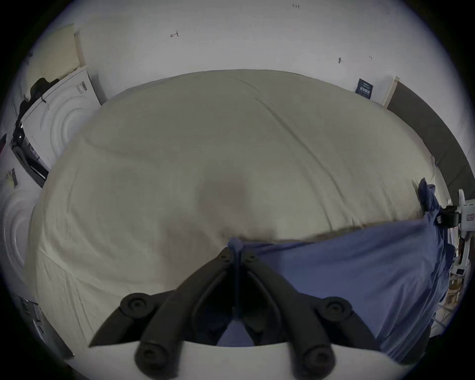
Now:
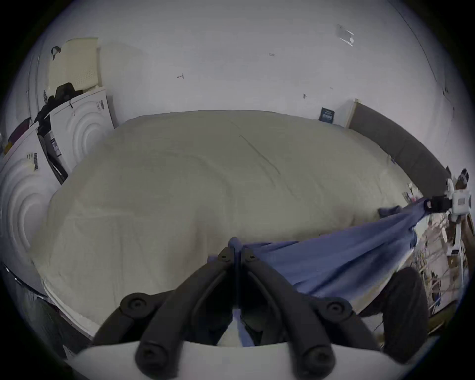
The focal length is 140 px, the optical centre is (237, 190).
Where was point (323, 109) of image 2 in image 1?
[360, 80]
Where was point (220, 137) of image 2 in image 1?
[220, 103]
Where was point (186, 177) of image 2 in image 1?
[133, 208]
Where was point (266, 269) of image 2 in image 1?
on the gripper
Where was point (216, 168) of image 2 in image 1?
[196, 184]
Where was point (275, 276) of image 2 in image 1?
on the gripper
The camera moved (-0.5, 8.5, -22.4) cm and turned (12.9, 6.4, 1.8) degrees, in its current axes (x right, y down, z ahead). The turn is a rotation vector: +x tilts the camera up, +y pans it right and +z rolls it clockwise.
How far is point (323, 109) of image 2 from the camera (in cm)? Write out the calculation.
In image 1: (360, 80)
Lens distortion: too large to triangulate
Depth: about 100.7 cm
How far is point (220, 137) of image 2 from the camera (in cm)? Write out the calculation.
In image 1: (220, 103)
Lens distortion: too large to triangulate
Depth: about 51.3 cm
